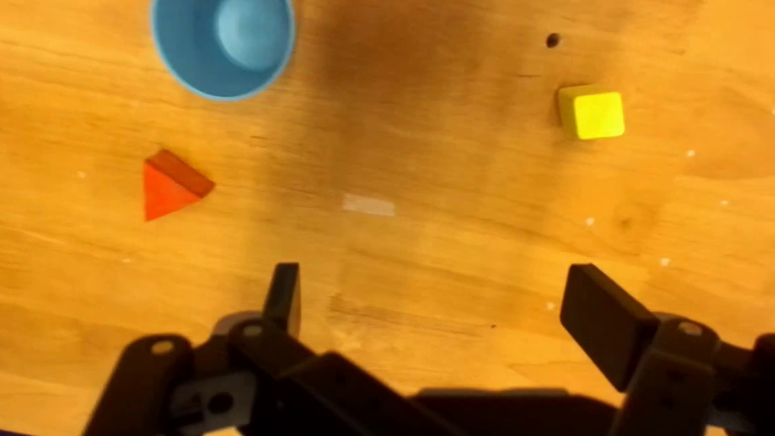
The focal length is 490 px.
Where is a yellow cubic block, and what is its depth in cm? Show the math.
Pixel: (588, 102)
Edge pixels: (588, 85), (594, 138)
Size in pixels = √((594 − 588)² + (138 − 85)²) = 53 px
Real size ≈ 3.8 cm
Distance = focal length × real size / size in pixels = 490 × 3.8 / 53 = 35.1 cm
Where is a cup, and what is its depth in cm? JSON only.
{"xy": [225, 39], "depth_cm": 35.4}
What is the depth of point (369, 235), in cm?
40.2
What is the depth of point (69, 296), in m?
0.438
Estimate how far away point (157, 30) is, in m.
0.275
